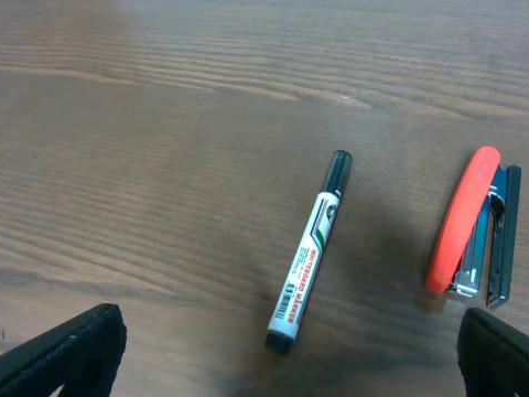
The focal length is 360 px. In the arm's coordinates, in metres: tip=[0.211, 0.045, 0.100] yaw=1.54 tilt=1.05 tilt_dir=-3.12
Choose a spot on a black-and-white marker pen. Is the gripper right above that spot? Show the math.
Black-and-white marker pen: at (282, 326)
Going straight down, the gripper lands at: (303, 381)
Offset right in the picture ≈ -0.010 m
Offset up in the picture ≈ 0.024 m
Picture right, in the arm's axes = (cos(yaw), sin(yaw)) = (cos(1.54), sin(1.54)) = (0.031, 1.000)
Picture up, in the arm's axes = (-sin(yaw), cos(yaw)) = (-1.000, 0.031)
Move = offset right · picture right + offset up · picture up = -0.010 · (0.031, 1.000) + 0.024 · (-1.000, 0.031) = (-0.024, -0.009) m
New position = tip + move = (0.211, 0.045) + (-0.024, -0.009) = (0.187, 0.036) m
Distance to move = √((-0.024)² + (-0.009)²) = 0.026 m
Lined up (within 0.02 m)? 0.026 ≥ 0.02, so no
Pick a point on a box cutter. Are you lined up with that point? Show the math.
Box cutter: at (486, 196)
Going straight down, the gripper lands at: (303, 381)
Offset right in the picture ≈ 0.113 m
Offset up in the picture ≈ 0.097 m
Picture right, in the arm's axes = (cos(yaw), sin(yaw)) = (cos(1.54), sin(1.54)) = (0.031, 1.000)
Picture up, in the arm's axes = (-sin(yaw), cos(yaw)) = (-1.000, 0.031)
Move = offset right · picture right + offset up · picture up = 0.113 · (0.031, 1.000) + 0.097 · (-1.000, 0.031) = (-0.093, 0.116) m
New position = tip + move = (0.211, 0.045) + (-0.093, 0.116) = (0.118, 0.161) m
Distance to move = √((-0.093)² + 0.116²) = 0.149 m
Lined up (within 0.02 m)? 0.149 ≥ 0.02, so no
